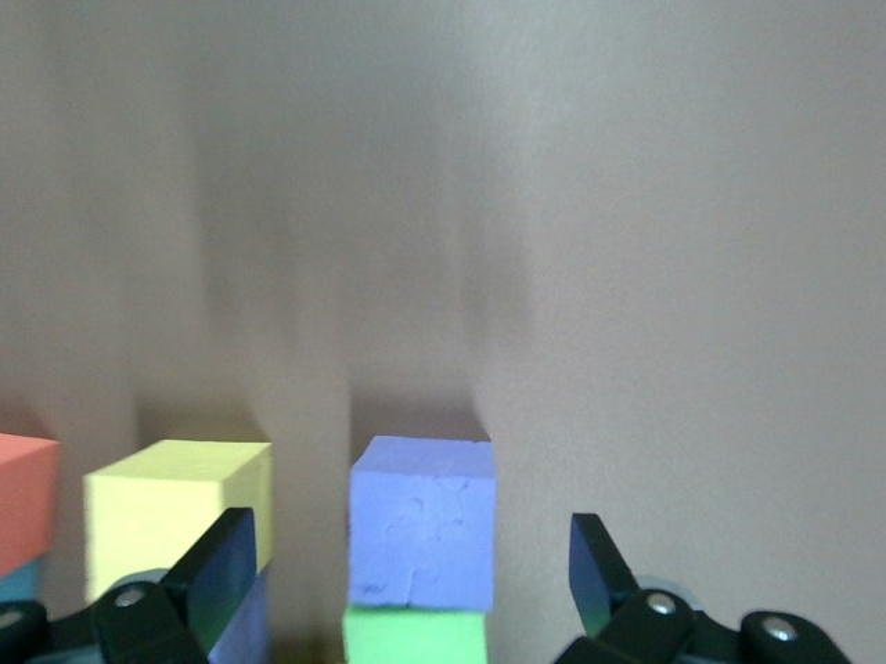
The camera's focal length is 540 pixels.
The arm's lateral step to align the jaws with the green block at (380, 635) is 1.7 centimeters left.
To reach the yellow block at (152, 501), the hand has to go left.
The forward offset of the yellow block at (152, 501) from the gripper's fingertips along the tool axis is 6.1 centimeters.
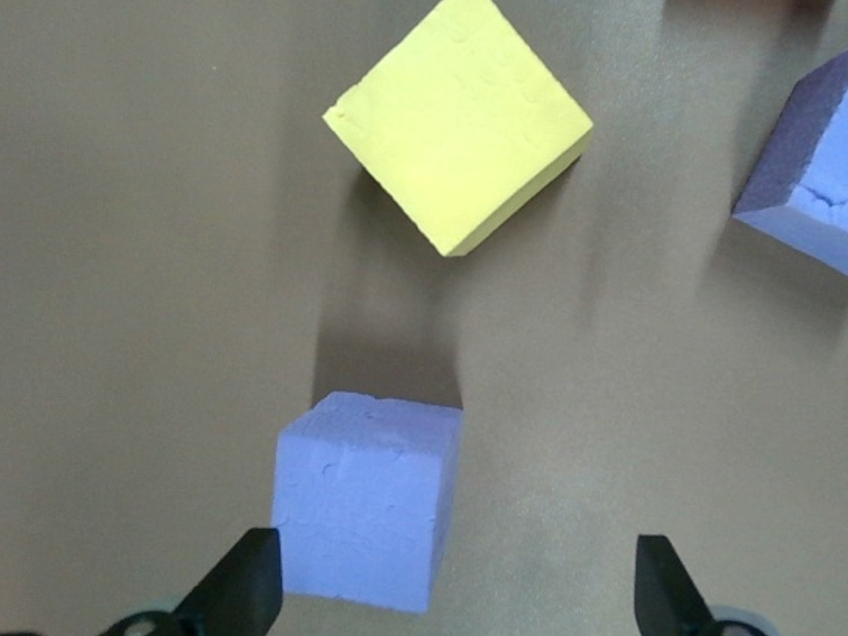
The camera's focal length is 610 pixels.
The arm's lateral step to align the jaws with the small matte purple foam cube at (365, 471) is 3.5 centimeters left.
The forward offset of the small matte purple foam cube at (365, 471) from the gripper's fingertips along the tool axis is 4.4 centimeters.
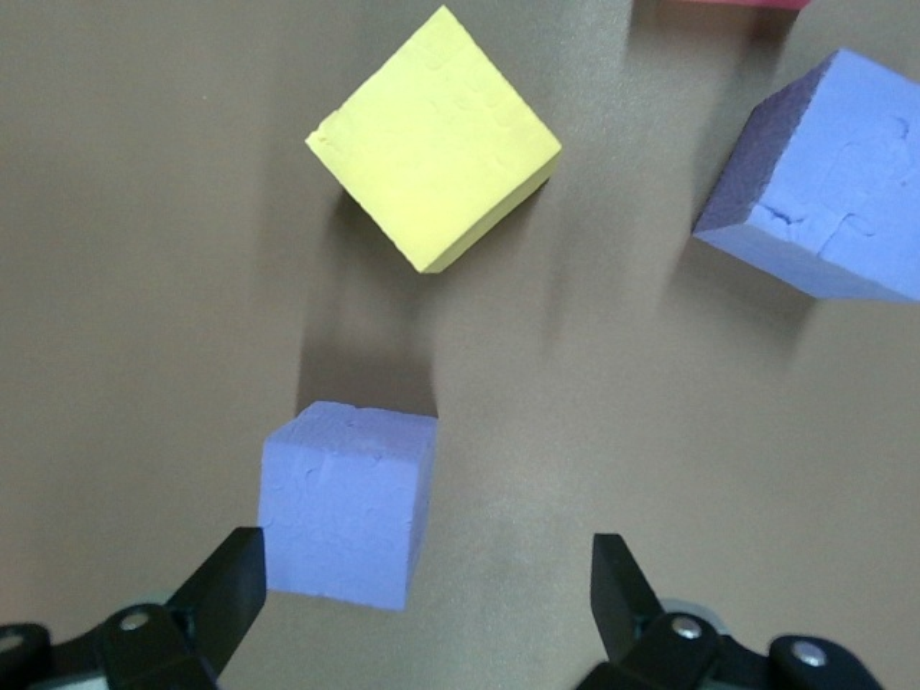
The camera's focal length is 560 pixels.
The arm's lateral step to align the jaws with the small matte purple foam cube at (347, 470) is 3.2 centimeters left.
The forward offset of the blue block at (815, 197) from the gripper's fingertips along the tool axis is 2.4 centimeters.
